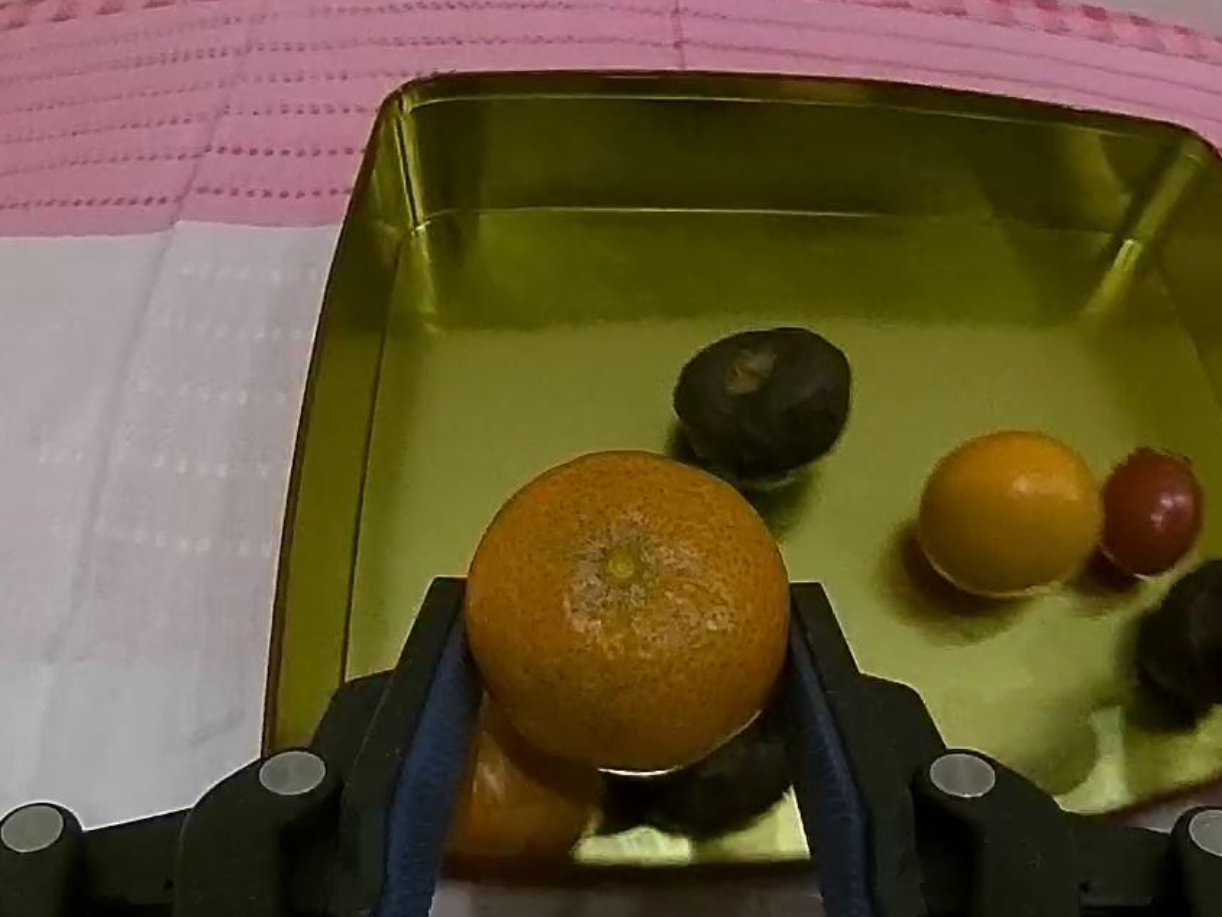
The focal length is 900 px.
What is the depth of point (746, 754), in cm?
14.5
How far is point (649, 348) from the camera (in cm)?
22.5
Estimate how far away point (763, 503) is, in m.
0.20
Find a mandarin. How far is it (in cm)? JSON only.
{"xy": [626, 609], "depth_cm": 9.6}
